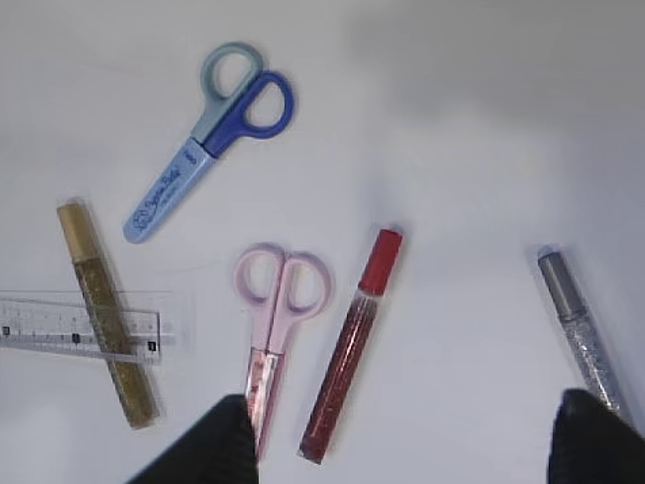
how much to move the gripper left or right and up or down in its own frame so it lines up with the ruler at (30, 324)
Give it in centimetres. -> Go 21.0cm left and 11.7cm down.
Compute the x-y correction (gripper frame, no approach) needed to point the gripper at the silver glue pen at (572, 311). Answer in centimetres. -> It's 8.5cm right and 7.4cm down.
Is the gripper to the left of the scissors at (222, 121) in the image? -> no
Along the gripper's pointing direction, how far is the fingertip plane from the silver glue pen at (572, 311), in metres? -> Approximately 0.177m.
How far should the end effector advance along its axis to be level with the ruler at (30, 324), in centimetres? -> Roughly 24.9cm.
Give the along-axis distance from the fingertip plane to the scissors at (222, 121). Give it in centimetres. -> Roughly 25.1cm.
